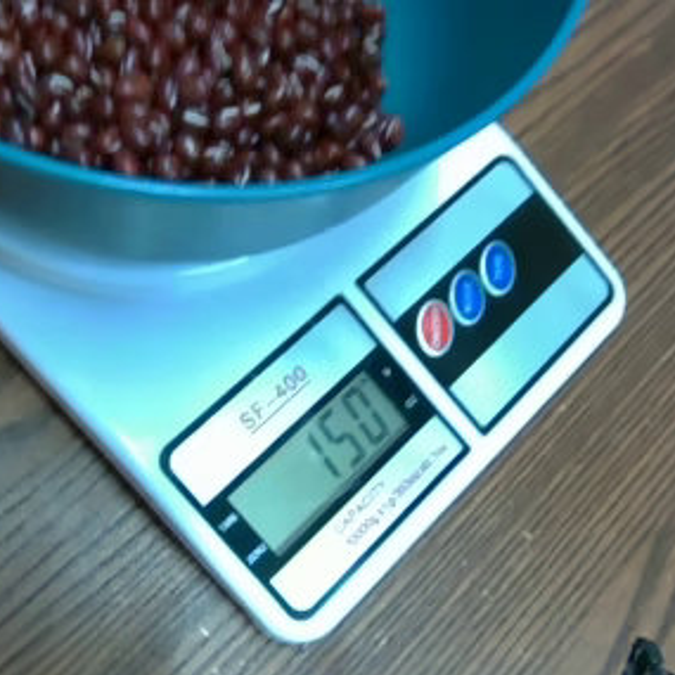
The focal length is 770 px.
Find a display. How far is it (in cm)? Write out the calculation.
Location: (335, 446)
Edge pixels: (253, 527), (384, 397)
Size in pixels = sqrt((384 - 253)^2 + (527 - 397)^2) = 185 px
Real size: about 5.0 cm
Distance = focal length * real size / size in pixels = 770 * 5.0 / 185 = 20.8 cm
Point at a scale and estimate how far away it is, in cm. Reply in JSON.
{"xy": [299, 401], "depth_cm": 20.0}
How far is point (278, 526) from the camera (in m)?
0.194
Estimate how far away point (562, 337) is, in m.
0.226
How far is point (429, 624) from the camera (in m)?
0.213
